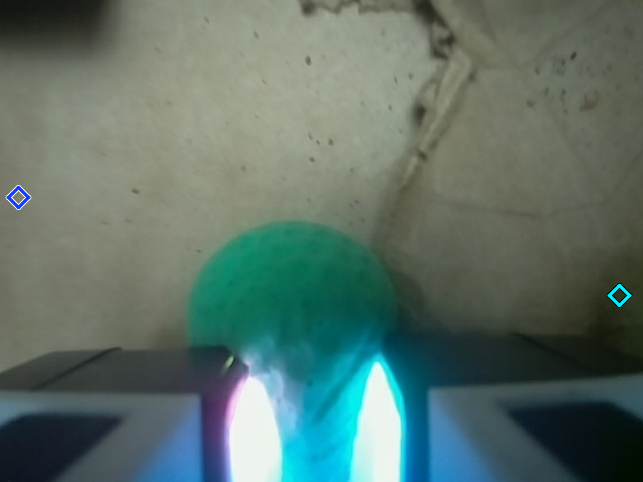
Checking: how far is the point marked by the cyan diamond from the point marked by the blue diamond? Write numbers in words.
Thirteen centimetres

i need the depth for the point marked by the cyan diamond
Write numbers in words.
Eight centimetres

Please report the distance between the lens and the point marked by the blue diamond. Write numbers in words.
Seven centimetres

